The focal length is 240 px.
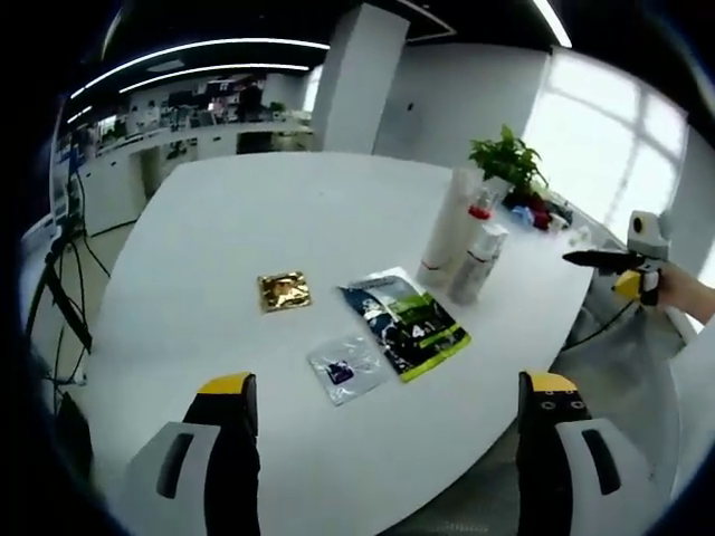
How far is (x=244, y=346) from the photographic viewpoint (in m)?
0.207

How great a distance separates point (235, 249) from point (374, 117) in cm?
287.5

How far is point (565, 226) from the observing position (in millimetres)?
1204

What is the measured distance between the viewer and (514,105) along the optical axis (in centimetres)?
170.4

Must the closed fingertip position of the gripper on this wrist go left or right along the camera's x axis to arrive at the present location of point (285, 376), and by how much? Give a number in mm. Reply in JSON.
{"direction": "left", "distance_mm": 87}

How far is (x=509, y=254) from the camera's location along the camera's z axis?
551 millimetres

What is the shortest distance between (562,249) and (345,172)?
0.930m

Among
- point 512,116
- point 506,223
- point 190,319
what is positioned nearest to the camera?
point 190,319

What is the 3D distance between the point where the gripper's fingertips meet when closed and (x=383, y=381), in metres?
0.109

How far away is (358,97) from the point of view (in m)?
2.159

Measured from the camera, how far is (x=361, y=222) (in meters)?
0.479

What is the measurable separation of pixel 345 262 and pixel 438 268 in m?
0.139

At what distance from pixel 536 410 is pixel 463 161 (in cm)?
284.7

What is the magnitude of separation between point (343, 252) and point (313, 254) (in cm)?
5.0

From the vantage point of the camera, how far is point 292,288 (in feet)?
0.952

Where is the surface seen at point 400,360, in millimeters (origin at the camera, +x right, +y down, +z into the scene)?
(22, 90, 241)

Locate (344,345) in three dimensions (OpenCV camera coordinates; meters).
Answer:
(-0.038, 0.075, 0.243)

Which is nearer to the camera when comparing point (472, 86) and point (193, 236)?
point (193, 236)

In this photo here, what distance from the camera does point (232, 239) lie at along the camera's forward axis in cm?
33.8

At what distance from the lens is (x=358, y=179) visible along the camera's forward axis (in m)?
0.738

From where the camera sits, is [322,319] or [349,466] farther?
[322,319]

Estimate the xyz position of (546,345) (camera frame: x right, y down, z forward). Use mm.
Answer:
(274, 116, 306)

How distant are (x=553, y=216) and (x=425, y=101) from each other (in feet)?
8.243

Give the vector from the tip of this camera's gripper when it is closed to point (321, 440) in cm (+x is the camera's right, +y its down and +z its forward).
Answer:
(-4.7, 8.7, 3.4)

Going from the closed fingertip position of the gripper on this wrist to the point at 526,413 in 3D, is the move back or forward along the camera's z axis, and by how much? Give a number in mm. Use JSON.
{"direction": "back", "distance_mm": 53}

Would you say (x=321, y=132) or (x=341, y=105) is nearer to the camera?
(x=341, y=105)

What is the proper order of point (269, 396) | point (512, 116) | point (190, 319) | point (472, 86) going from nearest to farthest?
point (269, 396) → point (190, 319) → point (512, 116) → point (472, 86)
